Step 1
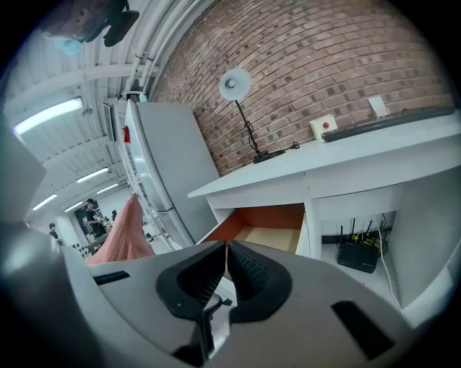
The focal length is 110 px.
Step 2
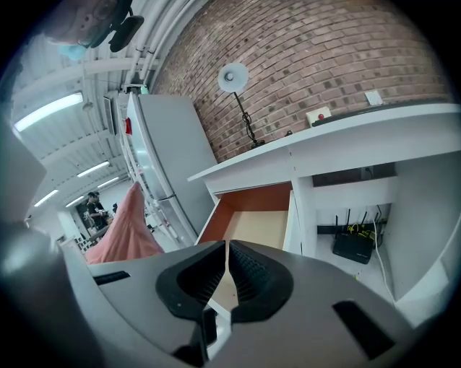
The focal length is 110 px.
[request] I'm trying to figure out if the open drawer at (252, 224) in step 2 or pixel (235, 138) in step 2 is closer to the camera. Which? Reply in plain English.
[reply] The open drawer at (252, 224) in step 2 is nearer the lens.
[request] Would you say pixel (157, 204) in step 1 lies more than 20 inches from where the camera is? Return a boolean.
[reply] true
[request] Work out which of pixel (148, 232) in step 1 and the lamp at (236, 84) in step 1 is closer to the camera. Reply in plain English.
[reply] The lamp at (236, 84) in step 1 is closer to the camera.
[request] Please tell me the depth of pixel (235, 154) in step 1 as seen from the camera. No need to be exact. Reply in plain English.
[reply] Estimated at 34 inches.
